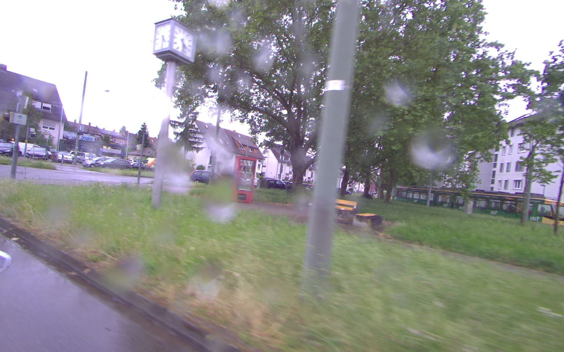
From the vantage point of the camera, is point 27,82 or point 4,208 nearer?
point 4,208

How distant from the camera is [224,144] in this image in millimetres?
67010

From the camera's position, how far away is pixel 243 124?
913 inches

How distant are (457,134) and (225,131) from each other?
6392 centimetres

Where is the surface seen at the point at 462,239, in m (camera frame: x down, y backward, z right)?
(1.86, -10.05, 6.22)

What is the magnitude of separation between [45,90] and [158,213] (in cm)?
6599

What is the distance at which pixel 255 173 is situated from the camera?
1435cm

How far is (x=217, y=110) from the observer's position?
59.0 feet

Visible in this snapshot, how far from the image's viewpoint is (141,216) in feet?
20.7

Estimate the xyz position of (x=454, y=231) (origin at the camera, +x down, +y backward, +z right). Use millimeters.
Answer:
(1839, -11734, 6932)

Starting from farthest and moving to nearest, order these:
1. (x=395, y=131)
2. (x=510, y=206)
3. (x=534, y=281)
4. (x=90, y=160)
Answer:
(x=90, y=160), (x=510, y=206), (x=395, y=131), (x=534, y=281)

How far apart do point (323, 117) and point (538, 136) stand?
18.9m

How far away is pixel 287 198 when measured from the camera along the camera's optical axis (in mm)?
17284

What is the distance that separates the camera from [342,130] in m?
3.42

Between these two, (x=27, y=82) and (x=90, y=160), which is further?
(x=27, y=82)

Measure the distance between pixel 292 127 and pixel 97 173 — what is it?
1922cm

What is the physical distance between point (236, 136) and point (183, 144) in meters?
22.0

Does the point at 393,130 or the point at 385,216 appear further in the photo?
the point at 385,216

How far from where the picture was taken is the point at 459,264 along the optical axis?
5.14 metres

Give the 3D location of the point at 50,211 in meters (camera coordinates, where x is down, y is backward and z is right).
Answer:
(0.53, -5.84, -4.68)

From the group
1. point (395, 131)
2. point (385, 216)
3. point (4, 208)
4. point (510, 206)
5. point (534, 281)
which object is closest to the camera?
point (534, 281)

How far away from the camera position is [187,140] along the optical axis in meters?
54.3

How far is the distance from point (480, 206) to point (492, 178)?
1630 centimetres
